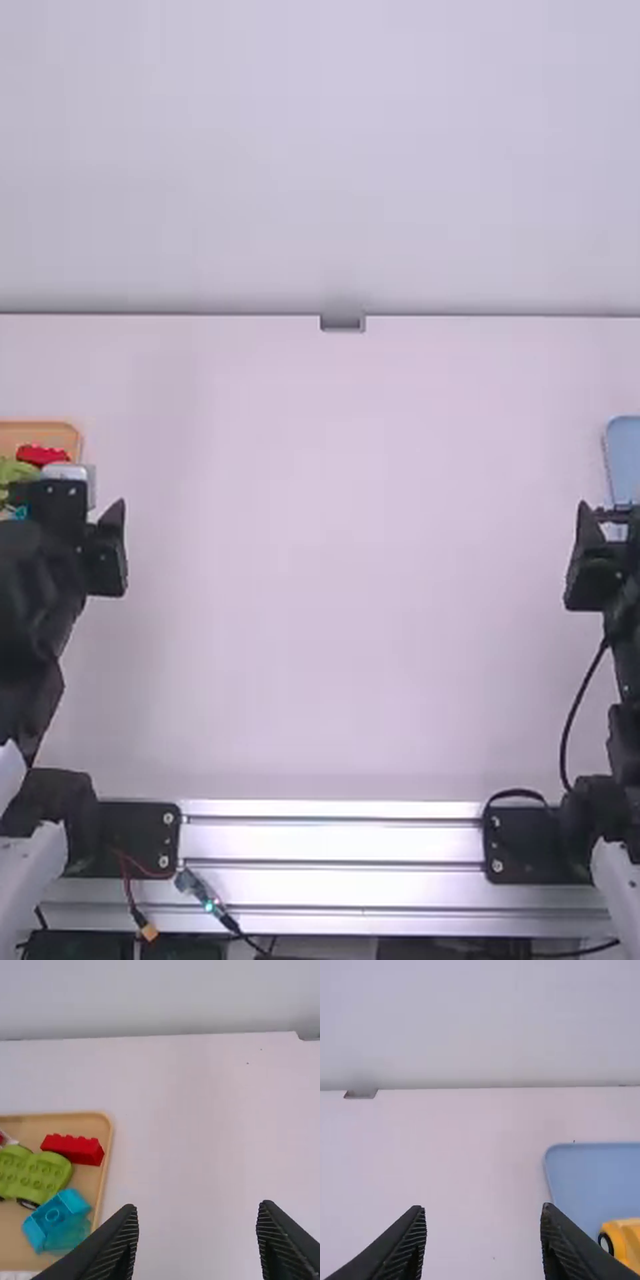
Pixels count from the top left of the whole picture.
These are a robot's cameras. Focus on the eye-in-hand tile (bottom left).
Not the length, the width: how wide is the red brick at (73, 1148)? Give it in cm. Answer: I'd put it at 3.0 cm.
Measure the straight-line distance from the blue block at (56, 1213) to the red brick at (73, 1148). Give it in cm. Answer: Estimated: 7.2 cm.
Depth reading at the blue block at (56, 1213)? Give it in cm. Answer: Roughly 26.0 cm from the viewpoint.
